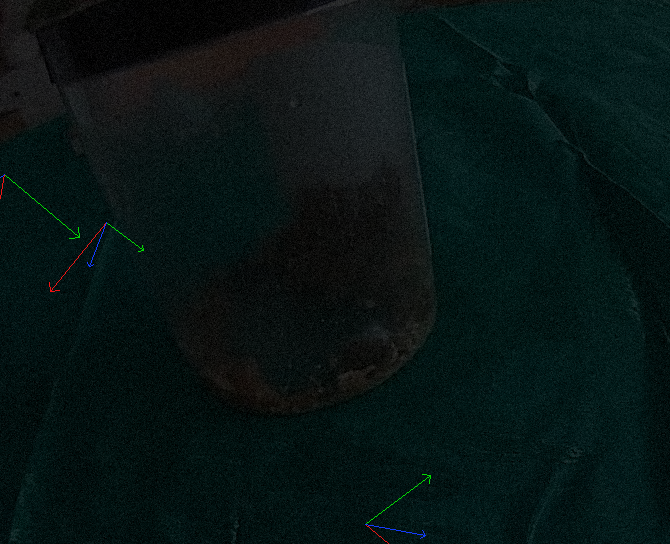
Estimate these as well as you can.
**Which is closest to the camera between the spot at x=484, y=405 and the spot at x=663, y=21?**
the spot at x=484, y=405

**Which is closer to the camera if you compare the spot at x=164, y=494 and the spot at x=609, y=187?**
the spot at x=164, y=494

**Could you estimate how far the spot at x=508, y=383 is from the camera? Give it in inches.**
6.0 in

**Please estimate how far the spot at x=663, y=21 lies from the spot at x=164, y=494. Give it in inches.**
21.6 in

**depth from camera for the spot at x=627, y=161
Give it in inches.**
9.3 in

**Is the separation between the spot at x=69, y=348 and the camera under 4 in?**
no

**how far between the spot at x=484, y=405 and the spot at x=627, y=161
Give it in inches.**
5.9 in

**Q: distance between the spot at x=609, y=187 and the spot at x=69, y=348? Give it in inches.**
8.8 in

